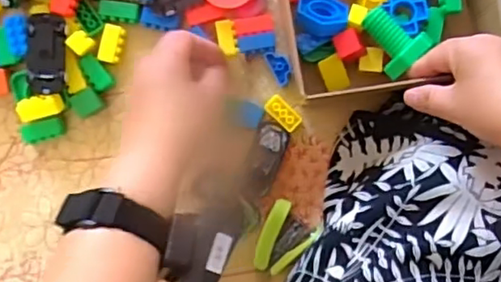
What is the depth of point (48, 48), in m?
0.488
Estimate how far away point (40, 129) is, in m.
0.504
